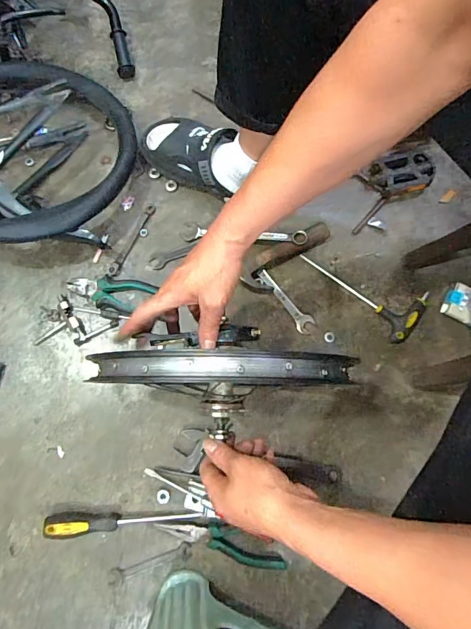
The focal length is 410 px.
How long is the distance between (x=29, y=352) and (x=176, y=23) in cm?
70.6

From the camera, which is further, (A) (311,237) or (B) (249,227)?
(A) (311,237)

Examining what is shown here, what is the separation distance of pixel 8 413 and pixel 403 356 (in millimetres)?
622

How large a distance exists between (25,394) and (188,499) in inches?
11.66

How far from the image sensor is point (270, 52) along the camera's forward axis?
0.397 meters

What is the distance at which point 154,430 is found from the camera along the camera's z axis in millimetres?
630

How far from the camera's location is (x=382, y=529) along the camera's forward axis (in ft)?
1.116

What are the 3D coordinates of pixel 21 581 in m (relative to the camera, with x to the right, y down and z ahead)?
(-0.298, 0.366, 0.594)

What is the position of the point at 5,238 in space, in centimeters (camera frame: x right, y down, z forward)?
(-33.8, -11.3, 56.9)

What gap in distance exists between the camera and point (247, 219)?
383 mm

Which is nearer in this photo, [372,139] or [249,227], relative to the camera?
[372,139]

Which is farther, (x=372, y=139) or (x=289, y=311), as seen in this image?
(x=289, y=311)

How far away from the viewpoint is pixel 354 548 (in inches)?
13.36

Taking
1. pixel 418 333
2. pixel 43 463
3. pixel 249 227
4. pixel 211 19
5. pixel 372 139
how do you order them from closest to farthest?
1. pixel 372 139
2. pixel 249 227
3. pixel 43 463
4. pixel 418 333
5. pixel 211 19

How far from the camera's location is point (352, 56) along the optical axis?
0.274 m

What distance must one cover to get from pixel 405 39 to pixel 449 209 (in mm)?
540

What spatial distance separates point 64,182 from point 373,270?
566mm

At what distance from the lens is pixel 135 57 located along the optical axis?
74.7 cm

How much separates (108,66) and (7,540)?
2.679 feet

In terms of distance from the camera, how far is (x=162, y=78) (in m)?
0.747

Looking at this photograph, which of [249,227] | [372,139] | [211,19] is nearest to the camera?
[372,139]

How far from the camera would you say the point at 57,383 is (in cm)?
64.5

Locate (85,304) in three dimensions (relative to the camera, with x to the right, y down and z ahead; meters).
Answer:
(-0.250, -0.019, 0.666)
